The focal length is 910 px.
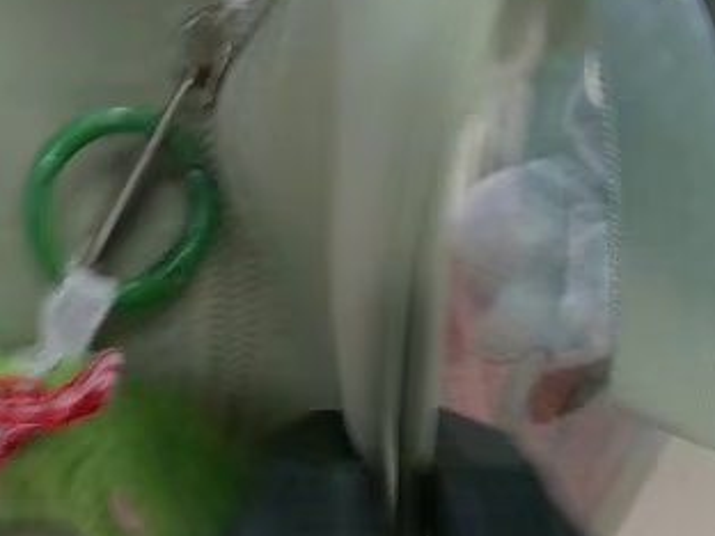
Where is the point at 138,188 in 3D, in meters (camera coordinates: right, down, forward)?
(-0.024, -0.009, 0.101)

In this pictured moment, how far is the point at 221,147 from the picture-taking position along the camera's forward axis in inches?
3.91

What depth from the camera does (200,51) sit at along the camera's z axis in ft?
0.327

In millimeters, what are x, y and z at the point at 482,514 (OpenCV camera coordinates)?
(10, 20, 71)

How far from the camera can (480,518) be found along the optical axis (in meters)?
0.070

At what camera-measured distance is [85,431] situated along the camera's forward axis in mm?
94

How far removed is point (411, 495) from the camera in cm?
8.3

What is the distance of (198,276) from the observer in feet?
0.330

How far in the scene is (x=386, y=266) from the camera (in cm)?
8.4

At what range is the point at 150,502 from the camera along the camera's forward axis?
3.60 inches

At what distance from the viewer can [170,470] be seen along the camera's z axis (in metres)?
0.093

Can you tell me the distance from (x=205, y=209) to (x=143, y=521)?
0.113 feet

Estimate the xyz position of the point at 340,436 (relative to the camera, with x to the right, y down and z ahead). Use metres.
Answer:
(-0.002, 0.016, 0.083)
